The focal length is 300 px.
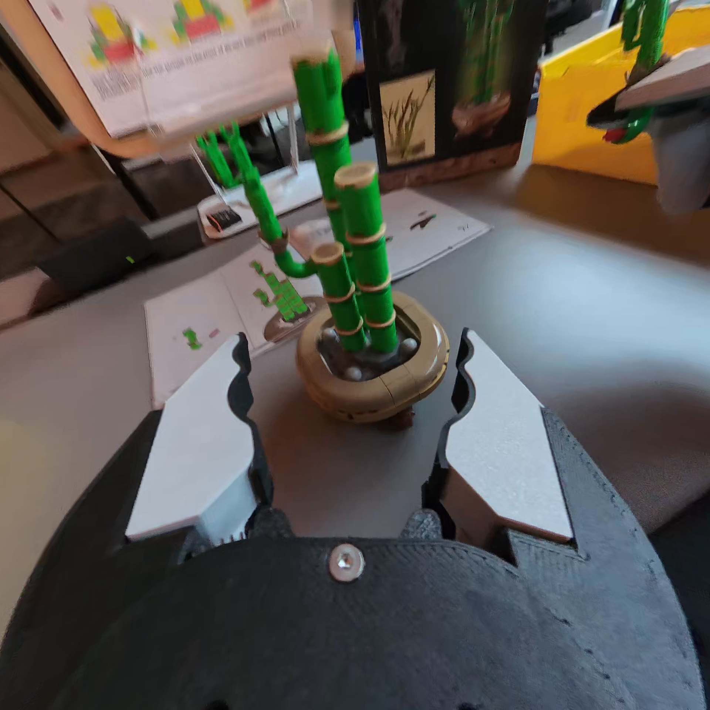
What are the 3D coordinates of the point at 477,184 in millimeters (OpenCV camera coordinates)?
(165, -230, 402)

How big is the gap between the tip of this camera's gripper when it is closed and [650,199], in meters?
0.380

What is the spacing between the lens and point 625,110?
13.1cm

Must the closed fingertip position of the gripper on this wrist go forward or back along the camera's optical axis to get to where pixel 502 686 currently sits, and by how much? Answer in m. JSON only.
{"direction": "back", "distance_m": 0.114}

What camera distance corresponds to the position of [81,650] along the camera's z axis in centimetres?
4.4

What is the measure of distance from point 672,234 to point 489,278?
16.9 cm

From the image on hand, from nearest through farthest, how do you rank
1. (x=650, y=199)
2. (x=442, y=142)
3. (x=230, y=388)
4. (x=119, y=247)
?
(x=230, y=388), (x=650, y=199), (x=442, y=142), (x=119, y=247)

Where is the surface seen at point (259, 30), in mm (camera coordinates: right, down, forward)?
(-108, -368, 338)

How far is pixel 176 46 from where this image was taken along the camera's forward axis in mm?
322

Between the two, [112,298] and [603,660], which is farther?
[112,298]

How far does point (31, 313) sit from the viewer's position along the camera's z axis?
41.0 cm

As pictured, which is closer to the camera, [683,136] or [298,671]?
[298,671]

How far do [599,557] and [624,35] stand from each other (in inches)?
7.90

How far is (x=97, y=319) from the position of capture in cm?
37.0

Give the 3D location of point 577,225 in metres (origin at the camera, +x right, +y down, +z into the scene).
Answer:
(0.232, -0.135, 0.310)

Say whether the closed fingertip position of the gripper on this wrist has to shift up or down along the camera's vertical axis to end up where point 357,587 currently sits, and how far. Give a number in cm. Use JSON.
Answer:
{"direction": "down", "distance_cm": 5.1}

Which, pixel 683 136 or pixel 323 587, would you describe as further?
pixel 683 136

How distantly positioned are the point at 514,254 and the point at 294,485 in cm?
29.4

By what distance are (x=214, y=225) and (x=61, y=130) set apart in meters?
1.486

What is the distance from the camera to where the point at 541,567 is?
0.053 meters

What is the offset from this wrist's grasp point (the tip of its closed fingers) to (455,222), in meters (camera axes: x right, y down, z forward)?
(0.120, -0.144, 0.202)

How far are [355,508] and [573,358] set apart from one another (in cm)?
18.7

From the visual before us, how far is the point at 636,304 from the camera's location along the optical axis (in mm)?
237

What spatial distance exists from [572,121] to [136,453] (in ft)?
1.639

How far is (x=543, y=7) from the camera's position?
1.004ft

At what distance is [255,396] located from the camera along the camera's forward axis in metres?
0.250

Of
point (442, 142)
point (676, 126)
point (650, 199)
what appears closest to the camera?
point (676, 126)
